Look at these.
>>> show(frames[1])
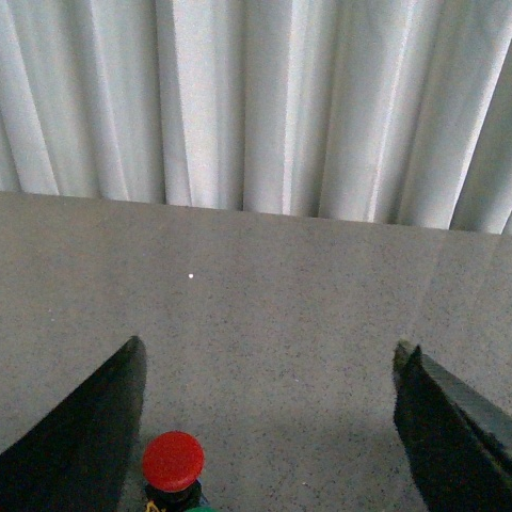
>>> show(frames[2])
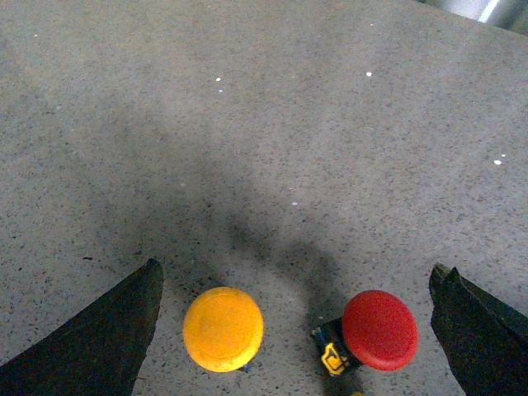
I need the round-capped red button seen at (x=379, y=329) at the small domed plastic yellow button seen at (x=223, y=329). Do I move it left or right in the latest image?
left
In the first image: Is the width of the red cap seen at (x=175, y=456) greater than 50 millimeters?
Nope
